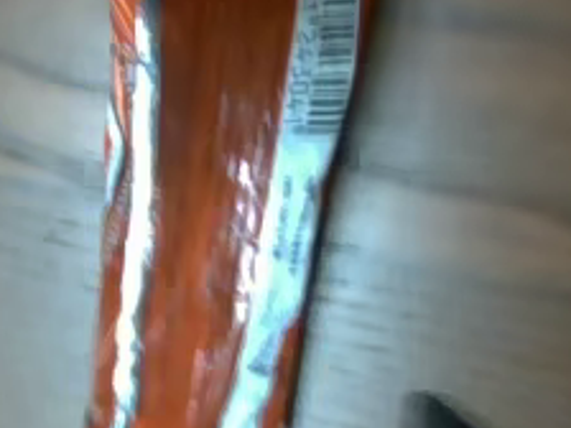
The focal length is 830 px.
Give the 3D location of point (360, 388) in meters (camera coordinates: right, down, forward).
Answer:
(0.015, 0.037, 0.182)

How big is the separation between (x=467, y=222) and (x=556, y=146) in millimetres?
21

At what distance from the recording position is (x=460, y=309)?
16.6 centimetres

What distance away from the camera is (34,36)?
15.0 centimetres

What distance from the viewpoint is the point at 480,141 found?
5.76 inches

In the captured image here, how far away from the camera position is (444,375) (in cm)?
17.6

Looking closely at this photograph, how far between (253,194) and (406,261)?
0.045 metres

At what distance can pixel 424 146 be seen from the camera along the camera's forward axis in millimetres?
149

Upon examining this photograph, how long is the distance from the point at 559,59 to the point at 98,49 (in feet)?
0.257

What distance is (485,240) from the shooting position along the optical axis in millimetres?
157

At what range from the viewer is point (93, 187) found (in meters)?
0.167

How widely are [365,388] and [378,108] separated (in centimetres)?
6.6

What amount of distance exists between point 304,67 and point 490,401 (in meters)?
0.091

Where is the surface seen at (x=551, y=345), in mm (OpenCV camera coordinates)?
(49, 24, 167)

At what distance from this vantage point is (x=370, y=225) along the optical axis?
0.160 meters

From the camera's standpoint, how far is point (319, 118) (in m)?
0.125

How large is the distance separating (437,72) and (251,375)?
6.2cm

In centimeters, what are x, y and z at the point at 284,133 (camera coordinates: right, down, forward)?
(-0.1, -1.2, 12.4)
